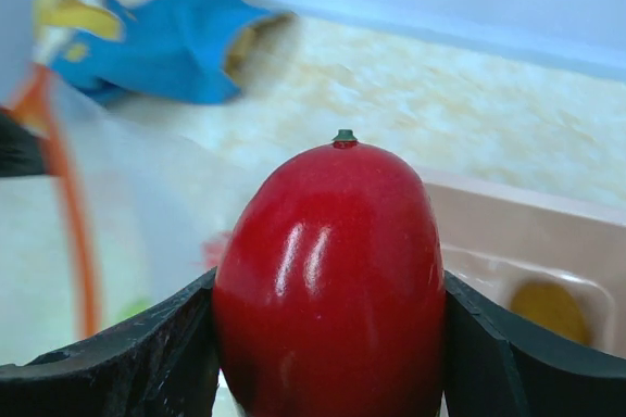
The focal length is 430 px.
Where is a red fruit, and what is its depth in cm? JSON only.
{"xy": [329, 291], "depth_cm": 9.6}
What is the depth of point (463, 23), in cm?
52.5
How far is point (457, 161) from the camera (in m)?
0.458
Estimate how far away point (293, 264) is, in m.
0.097
